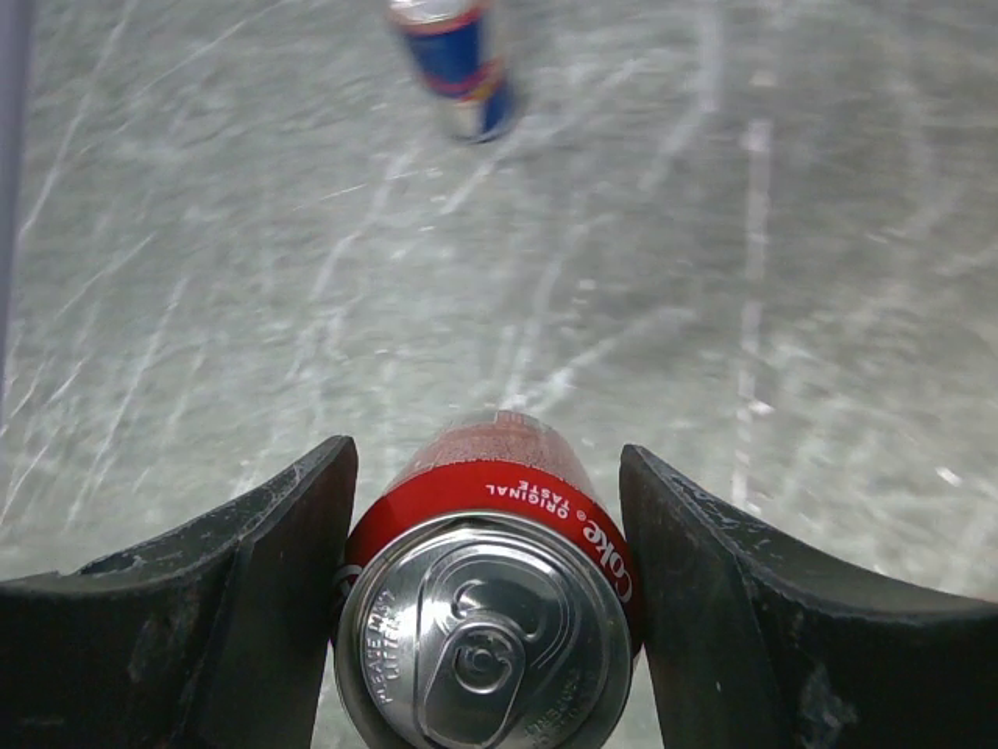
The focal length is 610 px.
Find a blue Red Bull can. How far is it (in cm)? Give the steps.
Location: (460, 63)
Edge pixels: (418, 77), (494, 52)
Size in pixels = √((494 − 418)² + (77 − 52)²) = 80 px
True size ≈ 4.0 cm
Distance = focal length × true size / size in pixels = 610 × 4.0 / 80 = 30.5 cm
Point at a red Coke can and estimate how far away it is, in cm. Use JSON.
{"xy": [499, 626], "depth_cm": 10.5}
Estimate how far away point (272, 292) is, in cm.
40.6
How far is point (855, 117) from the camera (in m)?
0.36
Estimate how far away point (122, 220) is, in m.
0.42
